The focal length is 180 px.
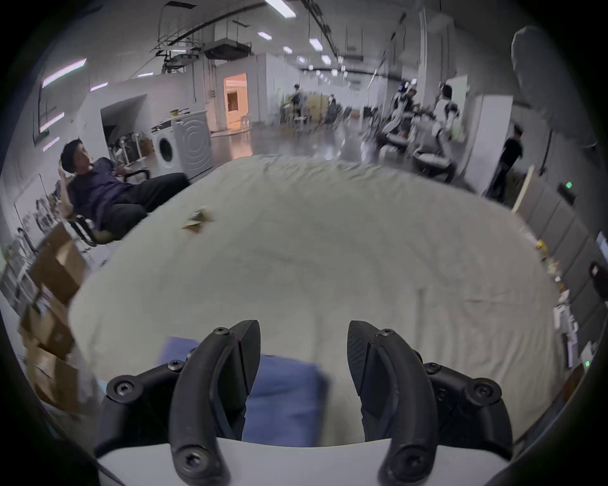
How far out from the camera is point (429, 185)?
2.438ft

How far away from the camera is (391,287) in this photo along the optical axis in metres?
0.299

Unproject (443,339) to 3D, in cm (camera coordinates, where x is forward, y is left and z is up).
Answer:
(21.5, -23.2, -15.9)

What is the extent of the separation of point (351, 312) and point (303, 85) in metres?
6.807

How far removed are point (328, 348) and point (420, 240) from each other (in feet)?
1.178

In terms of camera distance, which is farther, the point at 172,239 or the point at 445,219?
the point at 445,219

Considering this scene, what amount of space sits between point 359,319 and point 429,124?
3.005 meters

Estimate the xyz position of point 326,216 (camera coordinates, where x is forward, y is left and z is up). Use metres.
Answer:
(0.460, -0.056, 0.072)

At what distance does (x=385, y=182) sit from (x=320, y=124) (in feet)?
19.723

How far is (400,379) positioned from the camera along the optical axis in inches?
1.98

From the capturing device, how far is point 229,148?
3519 mm

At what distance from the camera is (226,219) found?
43.9 cm

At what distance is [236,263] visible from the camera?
1.080 feet

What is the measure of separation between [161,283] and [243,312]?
19.1cm

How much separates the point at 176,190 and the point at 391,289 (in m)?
0.914

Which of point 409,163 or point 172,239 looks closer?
point 172,239

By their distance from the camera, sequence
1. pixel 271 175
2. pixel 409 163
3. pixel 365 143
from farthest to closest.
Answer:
pixel 365 143, pixel 409 163, pixel 271 175

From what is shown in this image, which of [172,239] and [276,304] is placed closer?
[276,304]

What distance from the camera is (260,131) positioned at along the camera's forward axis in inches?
197.33

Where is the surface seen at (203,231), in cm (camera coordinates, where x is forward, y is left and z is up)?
(39.8, 24.7, 3.0)

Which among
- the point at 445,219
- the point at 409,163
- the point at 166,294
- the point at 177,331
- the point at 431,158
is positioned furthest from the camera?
the point at 409,163

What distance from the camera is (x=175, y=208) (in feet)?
1.584

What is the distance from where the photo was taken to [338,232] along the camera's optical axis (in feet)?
1.345
